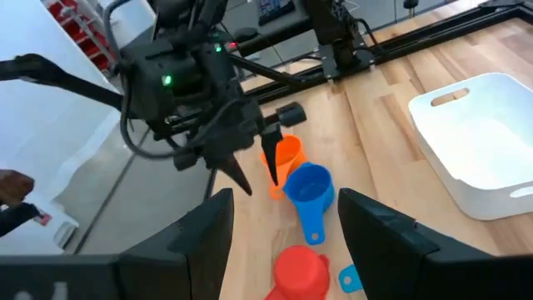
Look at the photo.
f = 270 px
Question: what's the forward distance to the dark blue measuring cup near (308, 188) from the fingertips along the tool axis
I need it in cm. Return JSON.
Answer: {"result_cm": 33.7}

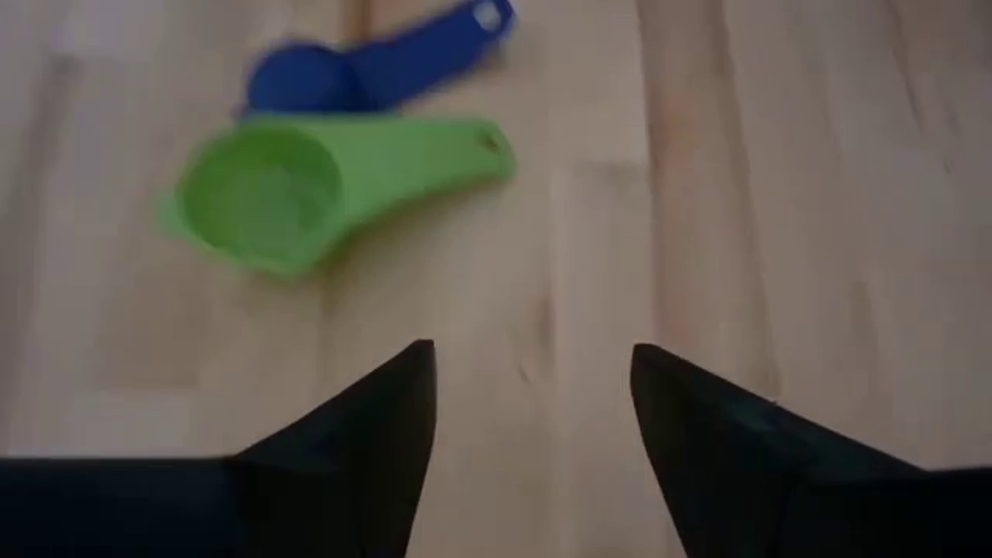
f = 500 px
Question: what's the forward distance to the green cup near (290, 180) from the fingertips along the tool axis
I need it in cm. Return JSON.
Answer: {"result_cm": 9.0}

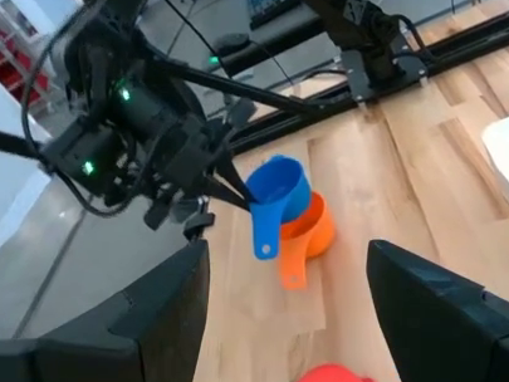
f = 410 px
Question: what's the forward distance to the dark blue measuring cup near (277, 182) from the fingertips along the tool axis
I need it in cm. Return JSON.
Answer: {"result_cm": 39.2}

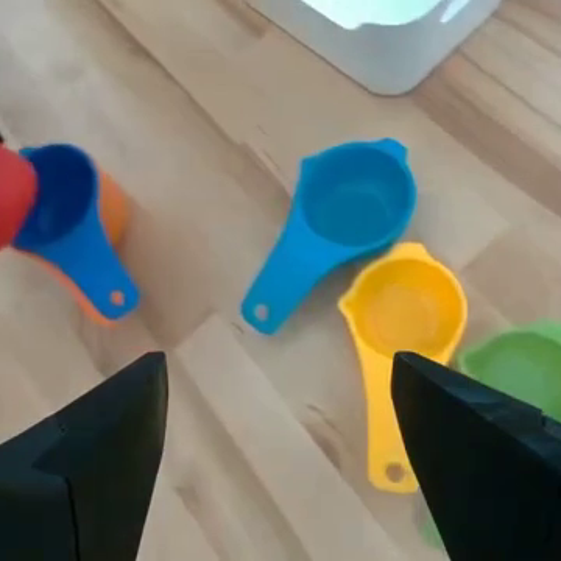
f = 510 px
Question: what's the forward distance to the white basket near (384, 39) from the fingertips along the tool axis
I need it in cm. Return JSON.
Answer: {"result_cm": 24.7}

